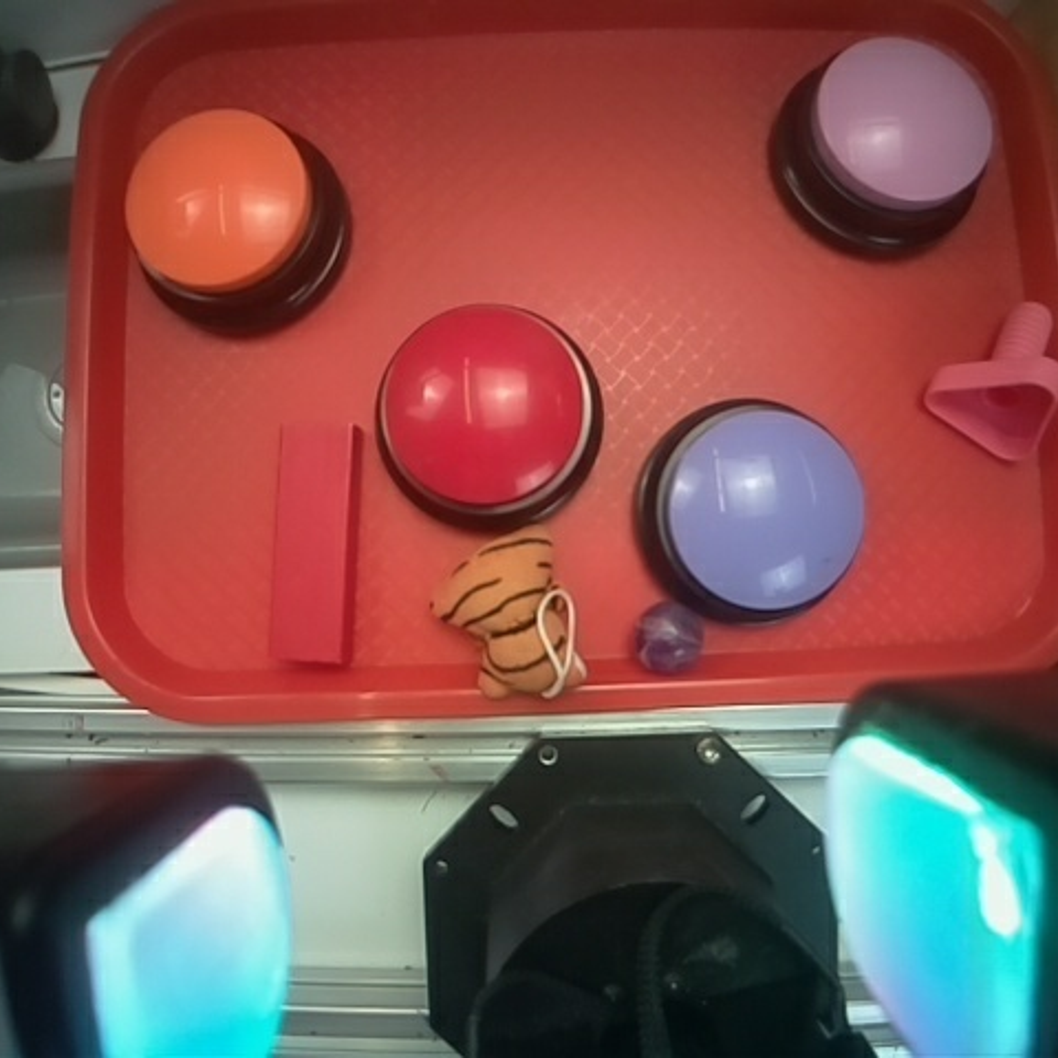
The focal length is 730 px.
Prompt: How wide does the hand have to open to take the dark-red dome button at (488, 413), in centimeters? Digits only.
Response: 7.7

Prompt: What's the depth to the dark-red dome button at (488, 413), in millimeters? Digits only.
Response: 253

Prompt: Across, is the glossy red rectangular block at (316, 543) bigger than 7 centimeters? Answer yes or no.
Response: no

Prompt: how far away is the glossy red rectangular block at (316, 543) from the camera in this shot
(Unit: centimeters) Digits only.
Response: 27.0

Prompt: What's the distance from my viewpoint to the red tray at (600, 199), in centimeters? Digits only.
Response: 29.2

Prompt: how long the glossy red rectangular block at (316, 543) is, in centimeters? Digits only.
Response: 8.8

